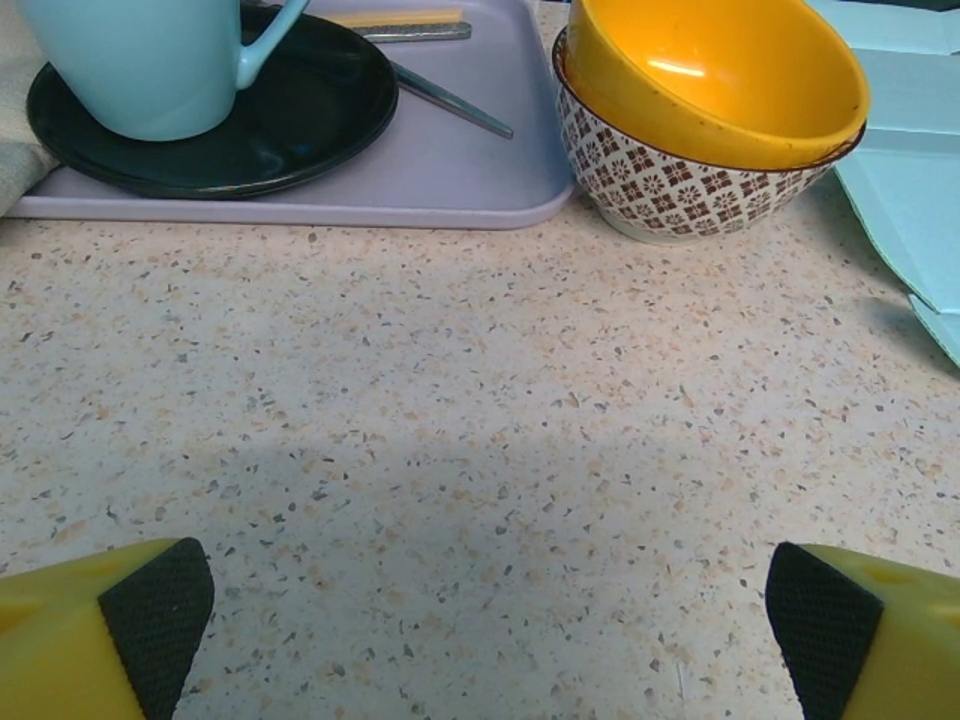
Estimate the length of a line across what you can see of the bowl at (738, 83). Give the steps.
Real size ≈ 10.8 cm
Edge pixels: (572, 84), (866, 84)
Size in pixels = 866 - 572 = 294 px
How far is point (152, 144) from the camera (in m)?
0.238
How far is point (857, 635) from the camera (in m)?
0.072
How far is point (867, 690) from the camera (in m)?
0.070
